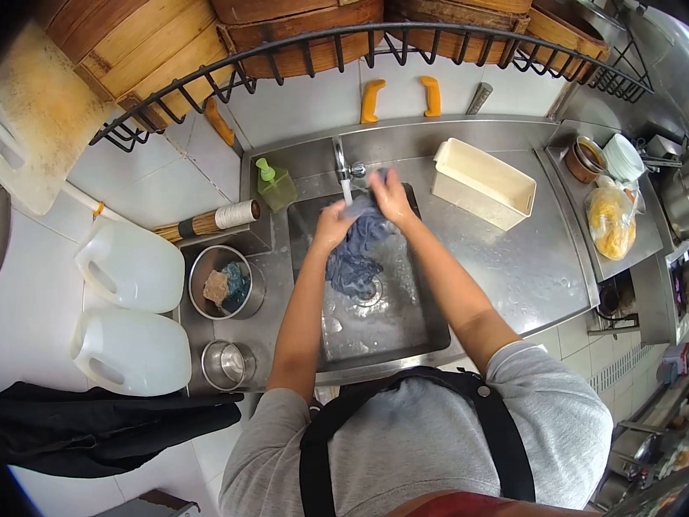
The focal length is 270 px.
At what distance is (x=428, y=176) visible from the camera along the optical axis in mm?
722

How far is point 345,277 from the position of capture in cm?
90.1

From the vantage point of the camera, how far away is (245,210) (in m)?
0.512

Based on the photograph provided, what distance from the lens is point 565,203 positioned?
24.61 inches

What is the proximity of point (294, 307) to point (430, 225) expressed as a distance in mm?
416

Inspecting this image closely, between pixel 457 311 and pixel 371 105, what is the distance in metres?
0.482

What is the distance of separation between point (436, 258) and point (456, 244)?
26.7 cm

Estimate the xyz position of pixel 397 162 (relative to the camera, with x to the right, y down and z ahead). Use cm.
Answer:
(15.5, -28.4, 74.1)

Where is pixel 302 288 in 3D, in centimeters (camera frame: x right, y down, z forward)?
(-7.3, 5.2, 45.1)

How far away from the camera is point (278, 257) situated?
690mm

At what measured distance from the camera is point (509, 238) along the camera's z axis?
0.638 metres

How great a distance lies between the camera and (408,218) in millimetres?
458

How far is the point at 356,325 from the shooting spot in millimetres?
860

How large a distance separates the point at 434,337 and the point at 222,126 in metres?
0.777

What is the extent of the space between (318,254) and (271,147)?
13.81 inches

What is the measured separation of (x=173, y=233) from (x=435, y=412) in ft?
2.062

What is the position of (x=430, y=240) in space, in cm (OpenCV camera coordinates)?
(14.4, -3.0, 43.0)

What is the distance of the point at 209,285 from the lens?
2.072 feet
